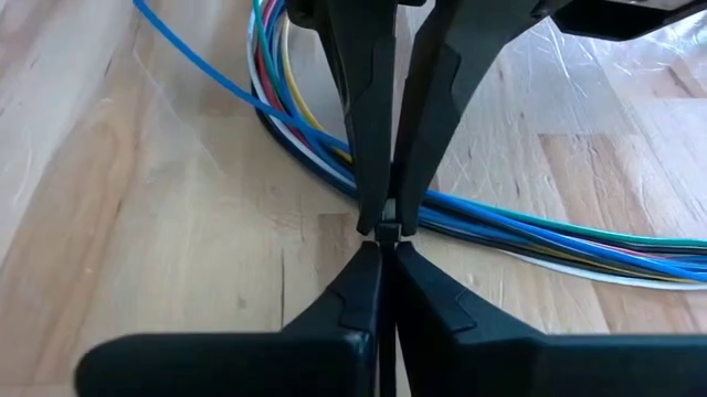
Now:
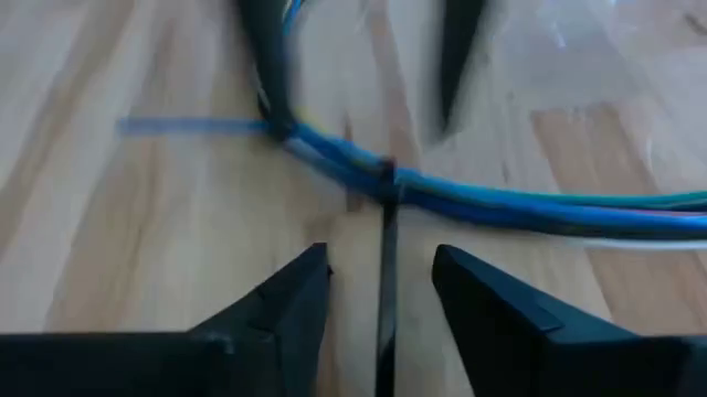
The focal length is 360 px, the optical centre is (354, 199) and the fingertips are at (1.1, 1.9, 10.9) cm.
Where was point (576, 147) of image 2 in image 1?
[579, 174]
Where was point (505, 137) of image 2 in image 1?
[516, 154]
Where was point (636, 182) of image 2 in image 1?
[630, 215]
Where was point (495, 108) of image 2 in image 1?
[508, 124]
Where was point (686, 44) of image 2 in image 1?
[670, 95]
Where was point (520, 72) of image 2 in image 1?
[530, 94]
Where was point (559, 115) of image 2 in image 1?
[565, 140]
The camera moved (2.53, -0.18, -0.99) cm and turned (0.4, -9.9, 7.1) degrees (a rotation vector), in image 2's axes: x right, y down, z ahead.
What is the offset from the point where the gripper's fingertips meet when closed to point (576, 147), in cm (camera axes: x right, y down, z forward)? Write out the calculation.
In image 1: (579, 174)
Lens distortion: small
Without the rotation = (579, 174) rotated by (-0.4, 9.9, -7.1) degrees = (671, 138)
Disparity in x = 671 - 576 = 95 px
Pixels from centre = 671 - 354 = 317 px
Depth = (focal length * move right - pixels from centre * move ahead) / disparity = (360 * 2.53 - 317 * (-0.99)) / 95 = (910.8 - (-313.83)) / 95 = 1224.63 / 95 = 12.9 cm
Right of the camera = (x - centre x) * depth / focal length = (576 - 354) * 12.9 / 360 = 8.0 cm
Down from the camera = (y - centre y) * depth / focal length = (147 - 199) * 12.9 / 360 = -1.9 cm
Offset = (right, down, depth) - fingertips = (8.0, -1.9, 12.9) - (1.1, 1.9, 10.9) = (6.9, -3.8, 2.0) cm
Would the fingertips close on that exact spot? no
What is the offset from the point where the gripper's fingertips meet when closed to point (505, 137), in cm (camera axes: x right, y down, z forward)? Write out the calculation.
In image 1: (516, 154)
Lens distortion: small
Without the rotation = (516, 154) rotated by (-0.4, 9.9, -7.1) degrees = (590, 126)
Disparity in x = 590 - 505 = 85 px
Pixels from centre = 590 - 354 = 236 px
Depth = (focal length * move right - pixels from centre * move ahead) / disparity = (360 * 2.53 - 236 * (-0.99)) / 85 = (910.8 - (-233.64)) / 85 = 1144.44 / 85 = 13.5 cm
Right of the camera = (x - centre x) * depth / focal length = (505 - 354) * 13.5 / 360 = 5.7 cm
Down from the camera = (y - centre y) * depth / focal length = (137 - 199) * 13.5 / 360 = -2.3 cm
Offset = (right, down, depth) - fingertips = (5.7, -2.3, 13.5) - (1.1, 1.9, 10.9) = (4.6, -4.2, 2.6) cm
Would the fingertips close on that exact spot? no
